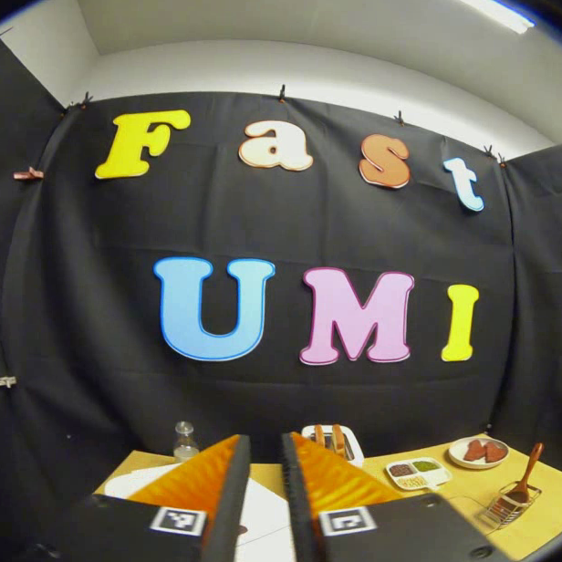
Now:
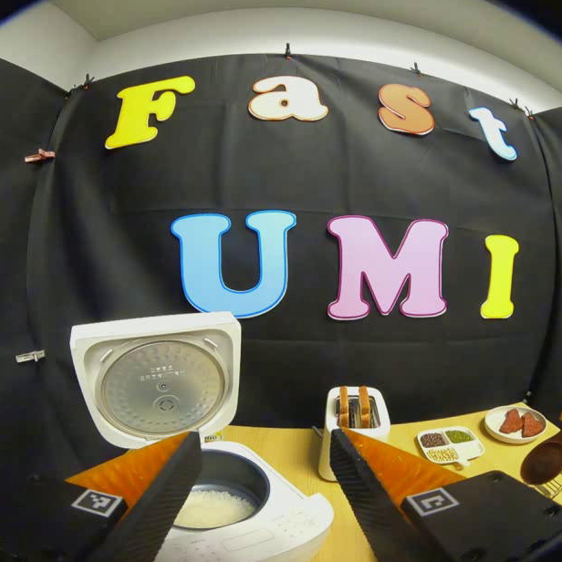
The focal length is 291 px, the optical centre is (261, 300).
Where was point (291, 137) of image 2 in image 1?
[276, 185]
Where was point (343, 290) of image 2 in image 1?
[315, 338]
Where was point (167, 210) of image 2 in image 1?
[152, 250]
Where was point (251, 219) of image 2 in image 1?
[232, 266]
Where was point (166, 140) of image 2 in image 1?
[156, 177]
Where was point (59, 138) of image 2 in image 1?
[50, 158]
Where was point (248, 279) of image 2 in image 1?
[226, 324]
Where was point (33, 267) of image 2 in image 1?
[10, 291]
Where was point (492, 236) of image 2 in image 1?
[454, 286]
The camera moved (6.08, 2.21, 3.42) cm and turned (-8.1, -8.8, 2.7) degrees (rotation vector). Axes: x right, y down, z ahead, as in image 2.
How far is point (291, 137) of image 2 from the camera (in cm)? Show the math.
In image 1: (276, 185)
Lens distortion: too large to triangulate
Depth ≈ 69.8 cm
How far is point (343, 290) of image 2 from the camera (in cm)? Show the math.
In image 1: (315, 338)
Lens distortion: too large to triangulate
Depth ≈ 73.2 cm
